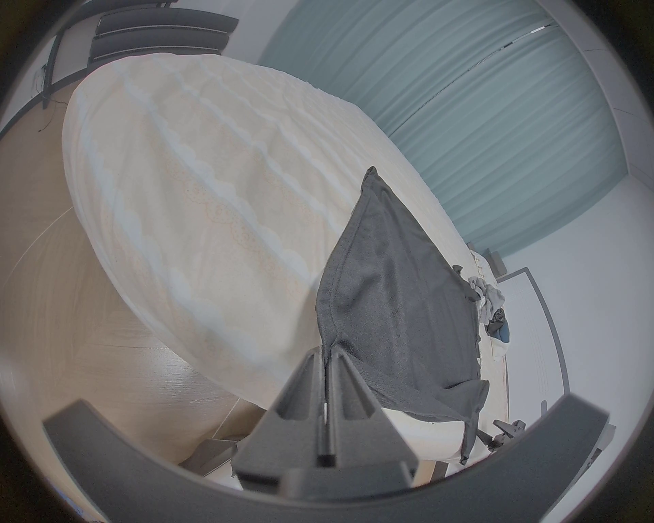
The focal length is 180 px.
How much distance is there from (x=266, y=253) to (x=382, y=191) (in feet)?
0.947

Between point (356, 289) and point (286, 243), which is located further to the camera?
point (356, 289)

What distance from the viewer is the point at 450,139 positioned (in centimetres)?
107.3

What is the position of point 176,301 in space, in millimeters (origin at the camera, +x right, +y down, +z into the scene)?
(-97, 26, 91)

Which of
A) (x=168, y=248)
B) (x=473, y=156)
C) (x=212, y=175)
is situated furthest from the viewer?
(x=473, y=156)

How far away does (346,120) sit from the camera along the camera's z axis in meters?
0.506

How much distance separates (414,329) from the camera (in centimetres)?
21.5

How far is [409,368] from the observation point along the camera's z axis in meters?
0.172

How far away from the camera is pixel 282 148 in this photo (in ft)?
0.663

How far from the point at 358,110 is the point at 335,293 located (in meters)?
1.218

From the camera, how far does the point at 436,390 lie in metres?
0.188

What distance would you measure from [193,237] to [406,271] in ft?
0.878

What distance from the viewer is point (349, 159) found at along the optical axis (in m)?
0.321

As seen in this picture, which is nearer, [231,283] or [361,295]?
[231,283]

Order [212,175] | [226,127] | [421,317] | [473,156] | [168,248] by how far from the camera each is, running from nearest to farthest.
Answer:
[168,248], [212,175], [226,127], [421,317], [473,156]

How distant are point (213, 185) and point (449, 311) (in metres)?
0.443

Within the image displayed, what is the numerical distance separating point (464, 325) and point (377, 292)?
364mm

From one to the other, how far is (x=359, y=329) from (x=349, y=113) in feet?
2.849

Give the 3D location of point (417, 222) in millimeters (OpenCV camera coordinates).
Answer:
(217, -95, 392)

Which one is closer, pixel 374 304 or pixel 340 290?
pixel 340 290

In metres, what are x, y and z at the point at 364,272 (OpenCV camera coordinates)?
(0.041, 0.011, 0.193)

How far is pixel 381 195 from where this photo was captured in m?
0.324

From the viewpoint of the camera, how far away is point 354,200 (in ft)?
0.832
